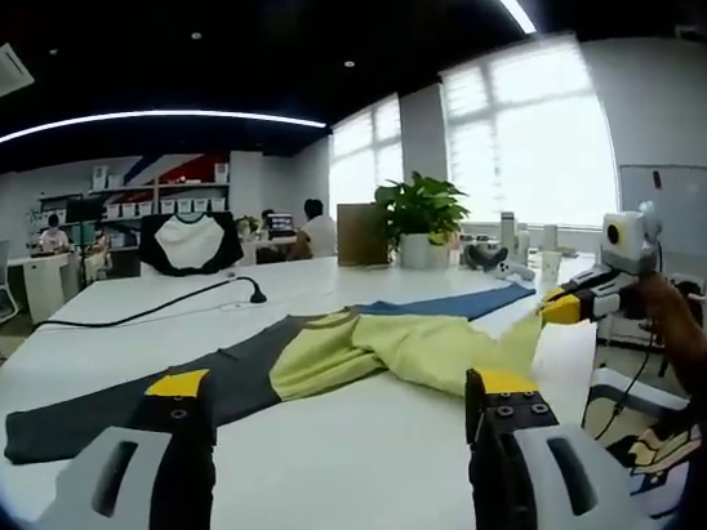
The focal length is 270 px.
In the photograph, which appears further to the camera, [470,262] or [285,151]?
[285,151]

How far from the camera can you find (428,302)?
546 millimetres

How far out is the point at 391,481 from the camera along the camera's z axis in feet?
0.450

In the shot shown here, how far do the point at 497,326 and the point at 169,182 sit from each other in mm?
5380

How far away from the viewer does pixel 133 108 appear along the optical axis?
2.409 meters

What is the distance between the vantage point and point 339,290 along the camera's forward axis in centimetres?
68.2

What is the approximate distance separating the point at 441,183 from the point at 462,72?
2.340m

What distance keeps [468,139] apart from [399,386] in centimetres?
277.6

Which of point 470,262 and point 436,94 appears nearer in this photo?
point 470,262

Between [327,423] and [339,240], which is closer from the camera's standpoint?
[327,423]

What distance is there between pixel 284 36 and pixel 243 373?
2834 millimetres

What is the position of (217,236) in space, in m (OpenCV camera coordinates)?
(-0.602, -0.122, 1.092)

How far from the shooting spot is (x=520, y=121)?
6.219ft

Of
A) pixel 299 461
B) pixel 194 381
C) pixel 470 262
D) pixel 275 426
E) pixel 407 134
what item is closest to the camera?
pixel 194 381

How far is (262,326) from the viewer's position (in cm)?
42.7

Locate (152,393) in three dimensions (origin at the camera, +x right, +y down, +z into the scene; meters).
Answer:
(-0.074, 0.049, 0.072)

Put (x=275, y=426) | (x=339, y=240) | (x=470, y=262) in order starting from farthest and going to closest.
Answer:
(x=339, y=240) → (x=470, y=262) → (x=275, y=426)

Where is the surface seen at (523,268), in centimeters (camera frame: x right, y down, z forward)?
(51.2, 1.7, 70.5)

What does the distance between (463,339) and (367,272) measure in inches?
24.45

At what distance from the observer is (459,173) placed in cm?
253.9

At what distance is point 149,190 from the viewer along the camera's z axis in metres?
3.748

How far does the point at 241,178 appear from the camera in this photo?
4.786 metres

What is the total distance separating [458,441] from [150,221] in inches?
49.29
